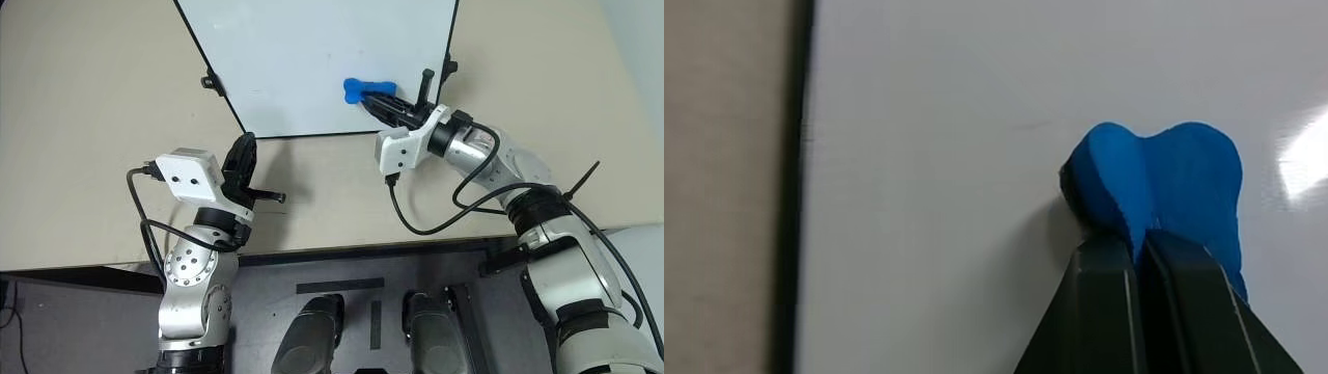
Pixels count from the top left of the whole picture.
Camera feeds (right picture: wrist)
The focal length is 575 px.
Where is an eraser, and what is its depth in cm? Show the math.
Location: (1162, 189)
Edges: (1075, 210), (1236, 210)
Apparent span = 1236 - 1075 = 161 px
Actual span ≈ 3.1 cm
Distance = focal length * actual span / apparent span = 575 * 3.1 / 161 = 11.1 cm
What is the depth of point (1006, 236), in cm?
11.6
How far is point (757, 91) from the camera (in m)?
0.144
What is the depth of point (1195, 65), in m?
0.134
